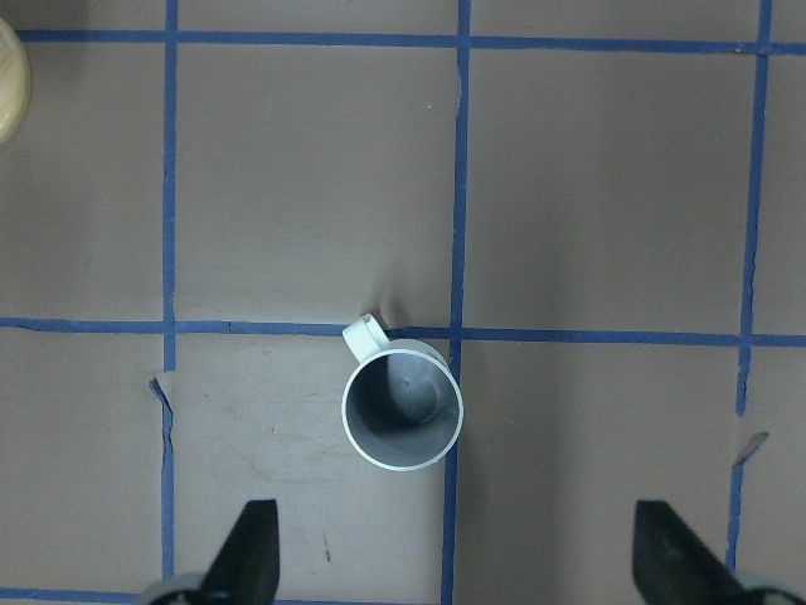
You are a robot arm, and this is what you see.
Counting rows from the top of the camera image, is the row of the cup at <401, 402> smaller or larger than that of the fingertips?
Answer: Smaller
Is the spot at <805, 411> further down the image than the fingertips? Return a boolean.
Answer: False
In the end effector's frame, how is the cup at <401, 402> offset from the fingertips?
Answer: Left 1.7 centimetres / down 6.0 centimetres / forward 32.5 centimetres
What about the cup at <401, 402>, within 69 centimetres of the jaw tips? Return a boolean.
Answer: True
